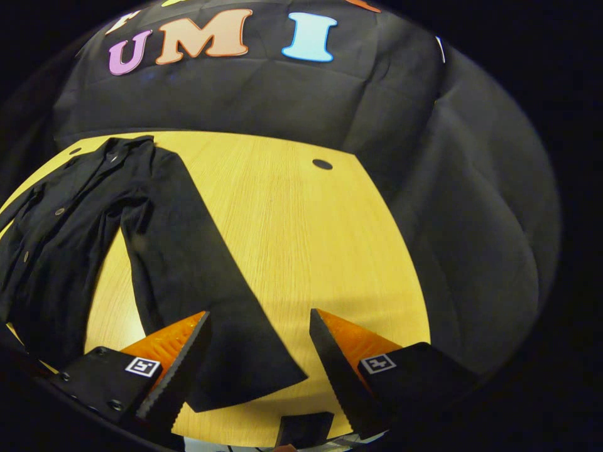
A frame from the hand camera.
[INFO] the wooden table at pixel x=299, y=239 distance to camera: 296 millimetres
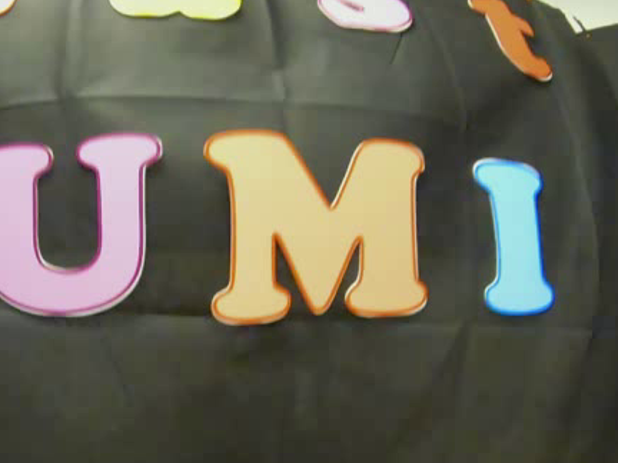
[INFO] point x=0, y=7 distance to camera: 625 millimetres
